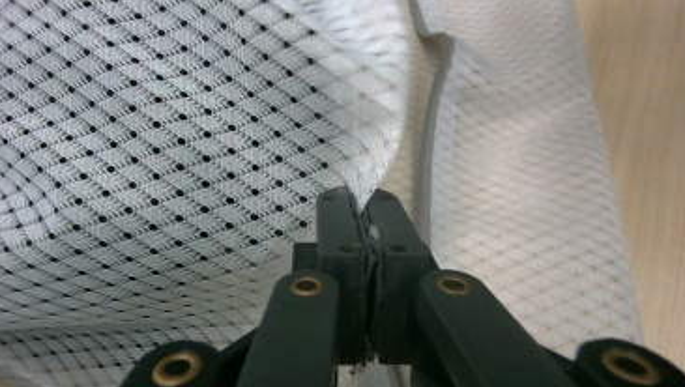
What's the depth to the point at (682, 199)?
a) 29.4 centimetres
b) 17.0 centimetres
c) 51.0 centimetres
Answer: b
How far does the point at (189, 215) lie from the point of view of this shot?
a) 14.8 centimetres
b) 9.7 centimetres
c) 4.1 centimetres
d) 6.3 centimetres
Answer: b
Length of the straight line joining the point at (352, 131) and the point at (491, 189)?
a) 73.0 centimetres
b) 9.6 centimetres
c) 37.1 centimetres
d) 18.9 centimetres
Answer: b
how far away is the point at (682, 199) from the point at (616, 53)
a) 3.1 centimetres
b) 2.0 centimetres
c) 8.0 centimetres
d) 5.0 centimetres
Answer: c
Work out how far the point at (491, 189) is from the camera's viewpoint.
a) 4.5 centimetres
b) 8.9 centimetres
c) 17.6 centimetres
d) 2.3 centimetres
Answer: c
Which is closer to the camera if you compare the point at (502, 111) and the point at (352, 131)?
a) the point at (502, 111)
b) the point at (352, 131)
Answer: b
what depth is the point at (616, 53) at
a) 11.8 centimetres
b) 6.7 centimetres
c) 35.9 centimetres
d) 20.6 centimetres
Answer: d
